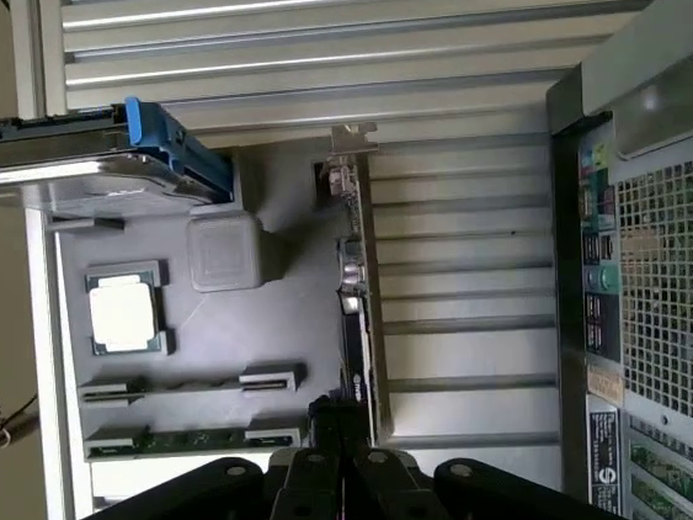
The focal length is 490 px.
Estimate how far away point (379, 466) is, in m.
0.109
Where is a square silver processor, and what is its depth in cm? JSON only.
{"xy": [122, 291], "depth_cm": 31.9}
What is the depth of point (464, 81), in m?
0.313
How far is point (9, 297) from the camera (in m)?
1.234
